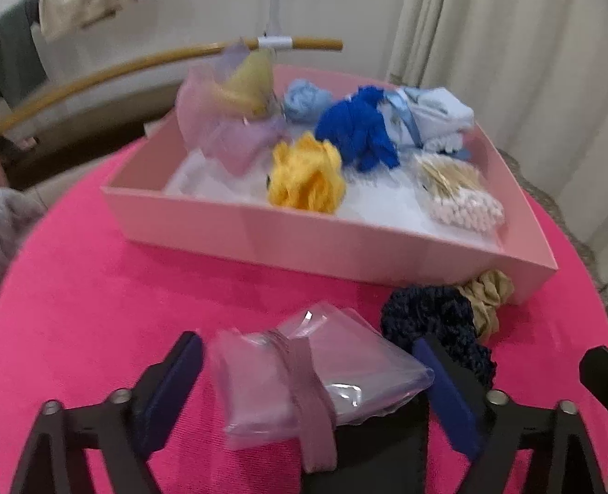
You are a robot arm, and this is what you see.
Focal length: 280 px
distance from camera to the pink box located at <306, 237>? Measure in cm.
I'd estimate 13 centimetres.

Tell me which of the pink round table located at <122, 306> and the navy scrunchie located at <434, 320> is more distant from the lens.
The pink round table sits farther back.

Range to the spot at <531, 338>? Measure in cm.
Approximately 14 centimetres.

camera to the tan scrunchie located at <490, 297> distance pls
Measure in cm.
Depth: 12 centimetres.

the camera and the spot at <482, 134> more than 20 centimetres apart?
yes

